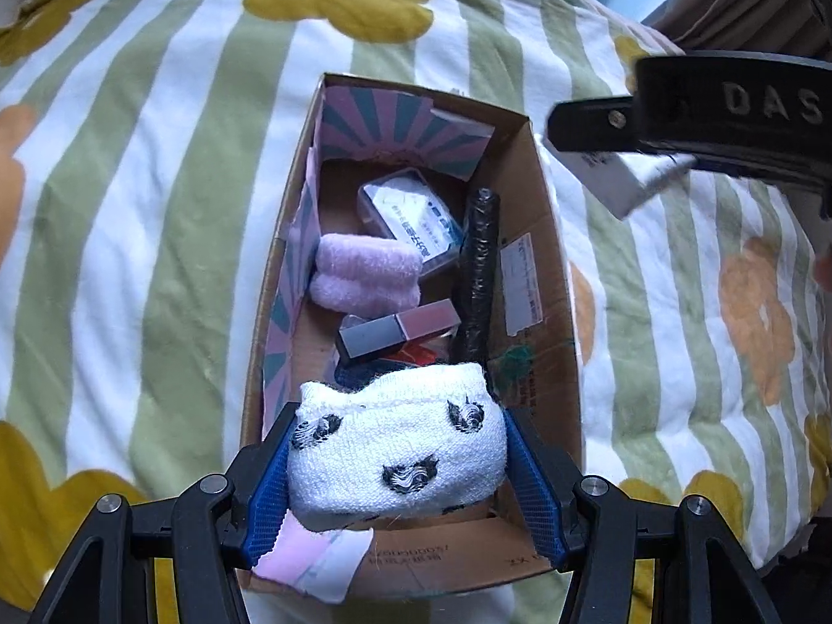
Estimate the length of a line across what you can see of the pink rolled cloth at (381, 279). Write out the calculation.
True size ≈ 7.6 cm
Edges: (316, 270), (418, 285)
Size in pixels = sqrt((418 - 316)^2 + (285 - 270)^2) = 103 px
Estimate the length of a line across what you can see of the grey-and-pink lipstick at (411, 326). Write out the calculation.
True size ≈ 8.6 cm
Edges: (337, 346), (458, 315)
Size in pixels = sqrt((458 - 337)^2 + (346 - 315)^2) = 125 px
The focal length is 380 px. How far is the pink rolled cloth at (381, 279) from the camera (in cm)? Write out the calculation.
Distance from the camera = focal length * true size / size in pixels = 380 * 7.6 / 103 = 28.0 cm
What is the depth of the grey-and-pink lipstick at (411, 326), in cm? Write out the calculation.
Distance from the camera = focal length * true size / size in pixels = 380 * 8.6 / 125 = 26.1 cm
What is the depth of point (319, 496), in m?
0.095
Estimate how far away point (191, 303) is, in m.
0.262
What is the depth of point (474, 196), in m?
0.286
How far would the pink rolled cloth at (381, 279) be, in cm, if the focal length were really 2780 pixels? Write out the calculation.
Distance from the camera = focal length * true size / size in pixels = 2780 * 7.6 / 103 = 205.1 cm
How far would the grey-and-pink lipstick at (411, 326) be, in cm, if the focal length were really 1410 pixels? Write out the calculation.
Distance from the camera = focal length * true size / size in pixels = 1410 * 8.6 / 125 = 97.0 cm
